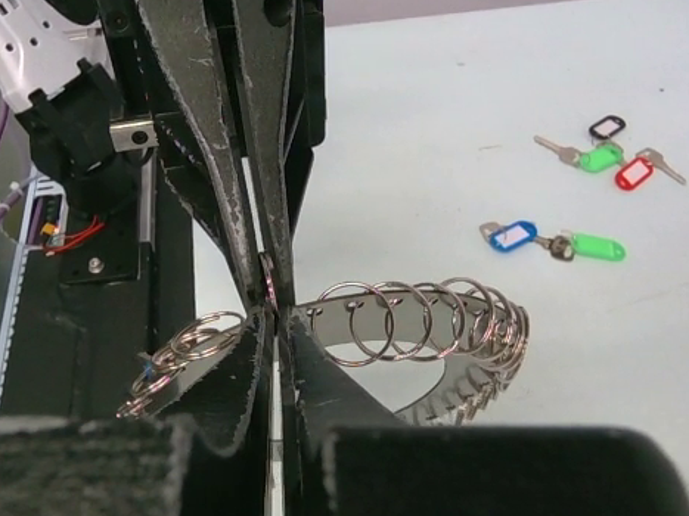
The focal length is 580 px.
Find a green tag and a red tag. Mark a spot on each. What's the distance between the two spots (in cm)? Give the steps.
Green tag: pixel (598, 248), depth ≈ 51.2 cm
Red tag: pixel (635, 174), depth ≈ 56.2 cm
Difference in the image plane ≈ 9.7 cm
Depth difference = 56.2 - 51.2 = 5.0 cm
Straight-line distance = sqrt(difference in the image plane^2 + depth difference^2) = sqrt(9.7^2 + 5.0^2) = 10.9 cm
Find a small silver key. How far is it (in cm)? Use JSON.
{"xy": [568, 154], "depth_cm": 58.6}
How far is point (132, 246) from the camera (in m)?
0.537
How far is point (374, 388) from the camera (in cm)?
45.2
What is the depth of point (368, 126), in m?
0.628
